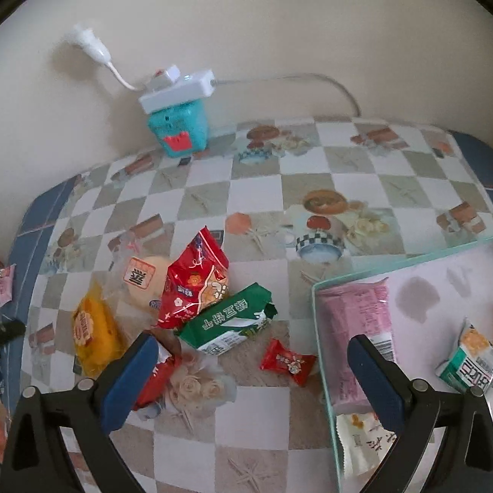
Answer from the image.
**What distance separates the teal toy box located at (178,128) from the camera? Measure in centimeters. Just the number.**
29.3

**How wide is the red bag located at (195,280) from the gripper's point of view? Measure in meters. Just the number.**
0.047

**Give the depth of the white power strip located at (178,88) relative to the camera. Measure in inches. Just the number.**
9.5

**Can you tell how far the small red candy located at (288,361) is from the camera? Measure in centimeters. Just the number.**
17.8

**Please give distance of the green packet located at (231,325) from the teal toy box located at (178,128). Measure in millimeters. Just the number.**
294

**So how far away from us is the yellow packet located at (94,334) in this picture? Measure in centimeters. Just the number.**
18.9

